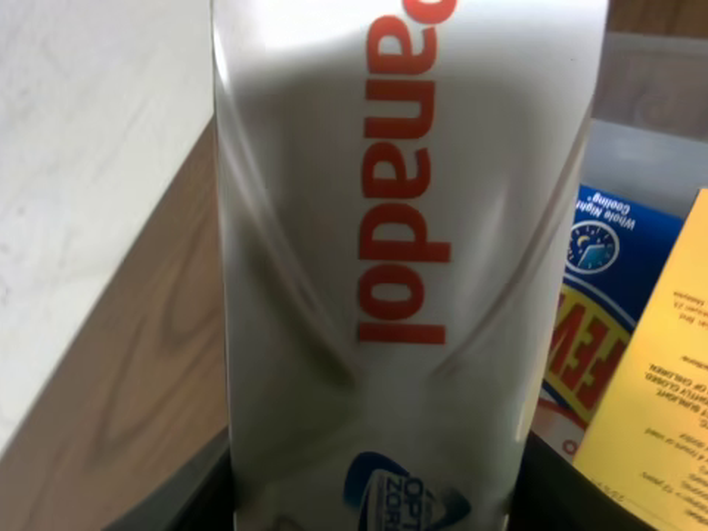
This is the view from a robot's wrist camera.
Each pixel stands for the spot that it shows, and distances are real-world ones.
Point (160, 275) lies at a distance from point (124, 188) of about 7.1 centimetres.
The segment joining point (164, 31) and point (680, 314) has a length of 35.6 centimetres.
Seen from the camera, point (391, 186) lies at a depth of 6.1 centimetres.
